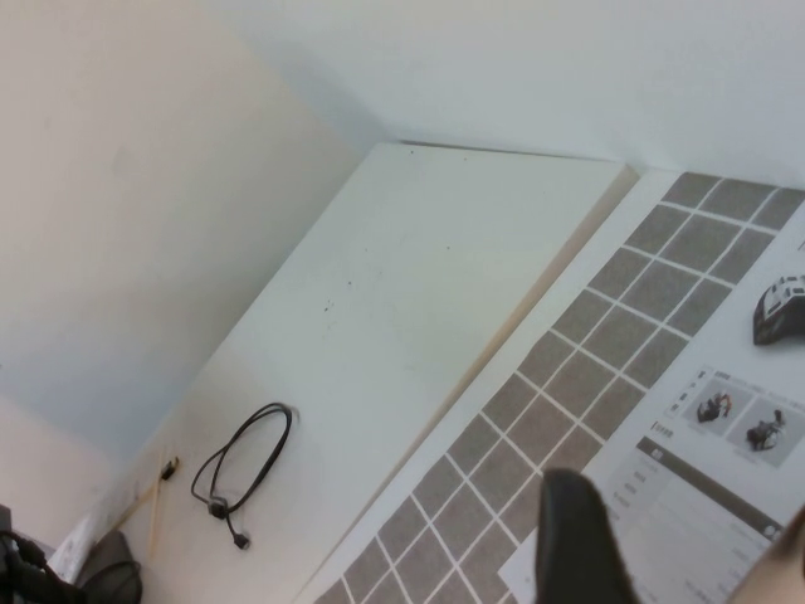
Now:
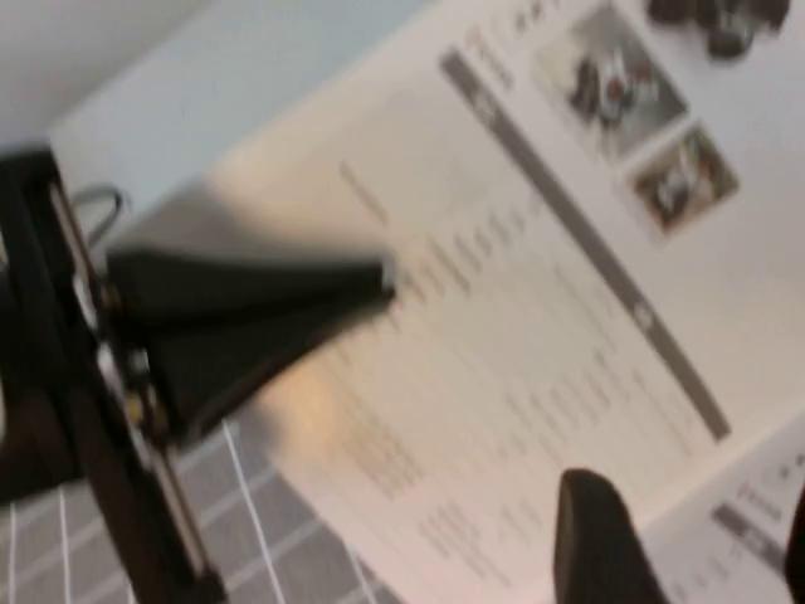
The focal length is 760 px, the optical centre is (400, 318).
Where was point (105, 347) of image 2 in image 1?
out of view
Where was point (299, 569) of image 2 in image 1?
out of view
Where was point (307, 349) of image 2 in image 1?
out of view
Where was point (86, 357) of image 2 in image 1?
out of view
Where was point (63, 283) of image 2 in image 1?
out of view
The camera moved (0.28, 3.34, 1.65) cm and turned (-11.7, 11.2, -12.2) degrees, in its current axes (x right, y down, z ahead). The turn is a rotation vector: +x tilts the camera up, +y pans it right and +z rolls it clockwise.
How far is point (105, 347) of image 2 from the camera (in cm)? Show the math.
In image 1: out of view, so can't triangulate
Estimated depth ≈ 17.6 cm
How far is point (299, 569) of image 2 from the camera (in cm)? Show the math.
In image 1: out of view, so can't triangulate
Estimated depth ≈ 34.7 cm
